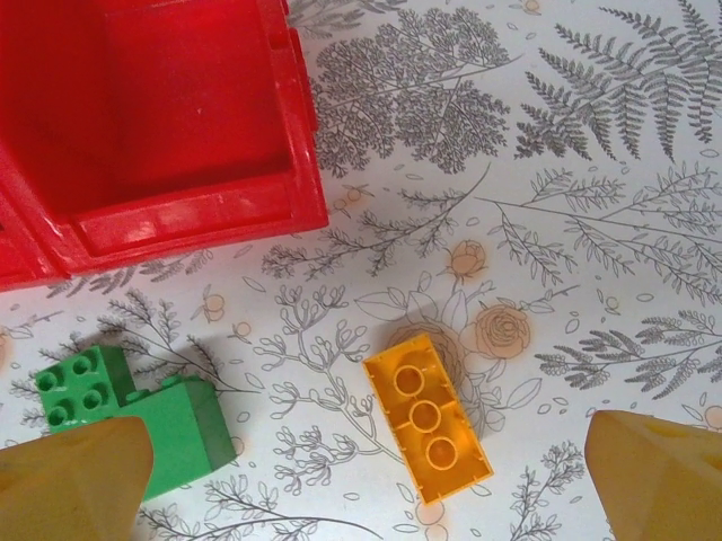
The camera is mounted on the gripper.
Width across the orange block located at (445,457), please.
Around 3.1cm, I'd say.
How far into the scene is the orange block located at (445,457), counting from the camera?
Depth: 18.4cm.
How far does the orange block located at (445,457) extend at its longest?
Best guess, 6.3cm.
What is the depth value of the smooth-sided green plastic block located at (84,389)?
About 19.4cm from the camera.
